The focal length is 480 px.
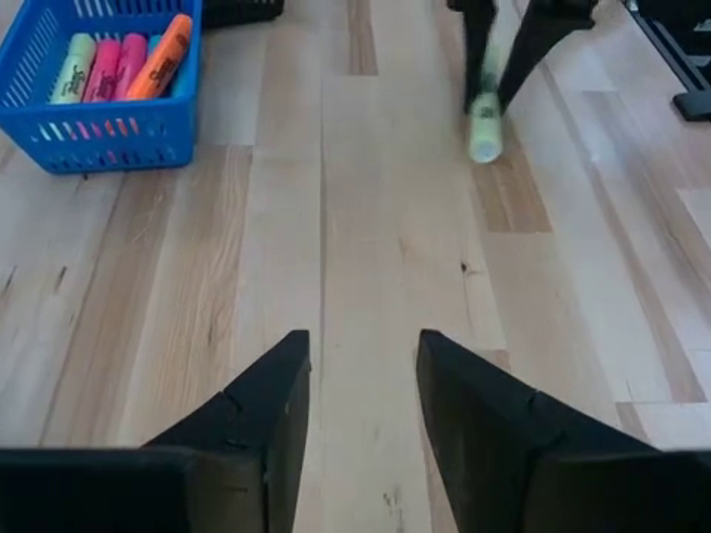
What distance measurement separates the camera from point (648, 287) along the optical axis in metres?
0.264

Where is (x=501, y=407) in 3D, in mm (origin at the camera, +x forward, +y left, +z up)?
(71, -21, -21)

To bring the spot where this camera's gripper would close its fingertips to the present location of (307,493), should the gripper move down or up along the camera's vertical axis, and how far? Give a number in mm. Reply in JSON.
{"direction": "down", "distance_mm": 72}

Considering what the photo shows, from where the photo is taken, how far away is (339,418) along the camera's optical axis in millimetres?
210

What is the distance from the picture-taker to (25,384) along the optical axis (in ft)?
0.679

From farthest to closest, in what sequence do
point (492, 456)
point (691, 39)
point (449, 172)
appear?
point (691, 39), point (449, 172), point (492, 456)

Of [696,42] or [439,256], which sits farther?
[696,42]

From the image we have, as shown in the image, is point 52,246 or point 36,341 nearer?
point 36,341

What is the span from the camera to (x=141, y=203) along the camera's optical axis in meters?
0.274

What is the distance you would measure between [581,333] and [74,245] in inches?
10.65

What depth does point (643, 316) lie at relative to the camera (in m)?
0.253

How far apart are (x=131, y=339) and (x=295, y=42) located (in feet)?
0.903

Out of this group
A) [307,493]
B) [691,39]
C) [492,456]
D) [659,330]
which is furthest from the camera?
[691,39]

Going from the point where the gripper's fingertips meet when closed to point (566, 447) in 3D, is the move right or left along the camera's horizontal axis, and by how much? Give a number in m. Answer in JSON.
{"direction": "right", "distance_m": 0.023}

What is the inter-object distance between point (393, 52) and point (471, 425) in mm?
362

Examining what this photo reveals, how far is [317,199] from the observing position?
0.937 ft

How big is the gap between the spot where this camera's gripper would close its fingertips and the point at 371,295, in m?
0.139

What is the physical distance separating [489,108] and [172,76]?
207 millimetres

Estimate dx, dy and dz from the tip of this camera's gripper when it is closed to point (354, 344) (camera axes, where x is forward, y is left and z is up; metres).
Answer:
(0.122, 0.003, -0.017)

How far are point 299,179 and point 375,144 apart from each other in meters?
0.059

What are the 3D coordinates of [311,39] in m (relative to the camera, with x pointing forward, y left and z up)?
(0.388, 0.036, 0.185)

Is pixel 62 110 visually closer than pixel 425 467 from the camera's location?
No

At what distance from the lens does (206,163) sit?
0.975 feet

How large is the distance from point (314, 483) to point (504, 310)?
0.415 feet

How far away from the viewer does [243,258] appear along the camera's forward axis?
257 mm

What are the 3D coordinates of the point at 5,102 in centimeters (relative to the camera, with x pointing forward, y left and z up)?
(25.4, 19.6, 9.2)

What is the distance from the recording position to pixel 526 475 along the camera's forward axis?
62 mm
